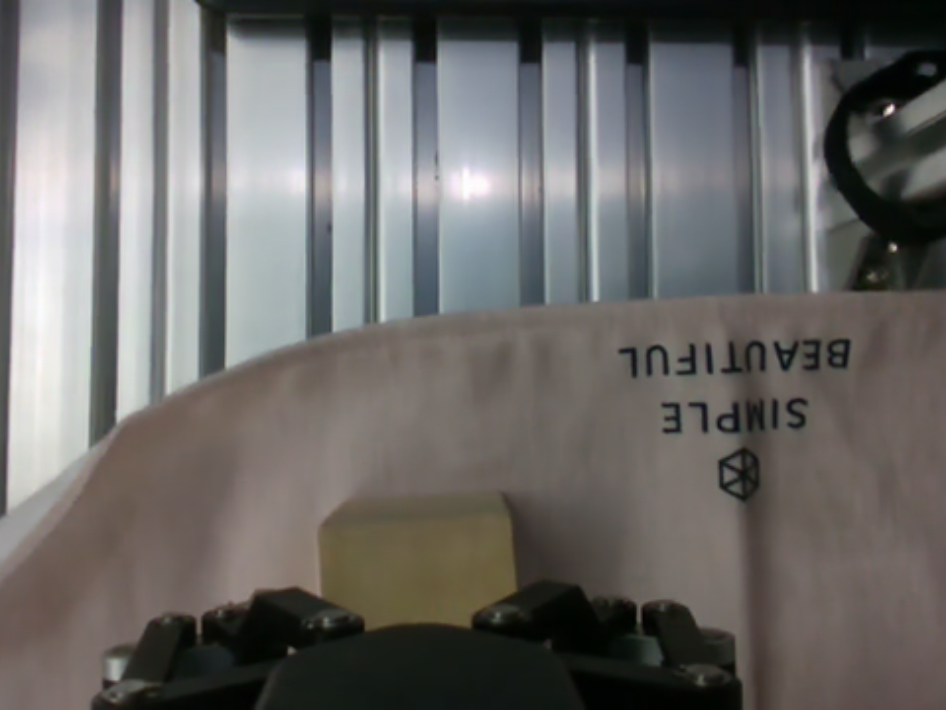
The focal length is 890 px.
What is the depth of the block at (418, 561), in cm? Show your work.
Actual size ≈ 5.7 cm
Opposite edges: (322, 567), (513, 557)
Size in the image = sqrt((513 - 322)^2 + (567 - 557)^2) = 191 px
Depth = focal length * actual size / size in the image = 890 * 5.7 / 191 = 26.6 cm
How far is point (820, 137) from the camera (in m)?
0.331
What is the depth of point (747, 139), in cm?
33.3
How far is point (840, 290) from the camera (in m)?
0.321
